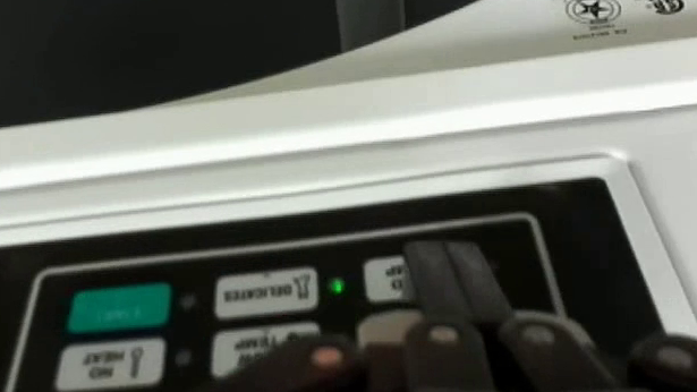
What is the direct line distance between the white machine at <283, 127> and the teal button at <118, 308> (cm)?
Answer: 6.8
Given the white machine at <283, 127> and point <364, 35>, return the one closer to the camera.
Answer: white machine at <283, 127>
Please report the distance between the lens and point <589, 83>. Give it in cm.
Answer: 22.8
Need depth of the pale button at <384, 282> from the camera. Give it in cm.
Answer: 18.9
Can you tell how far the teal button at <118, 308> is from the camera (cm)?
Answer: 19.0
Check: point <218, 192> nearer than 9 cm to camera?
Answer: No.
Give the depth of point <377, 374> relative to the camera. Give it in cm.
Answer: 12.7
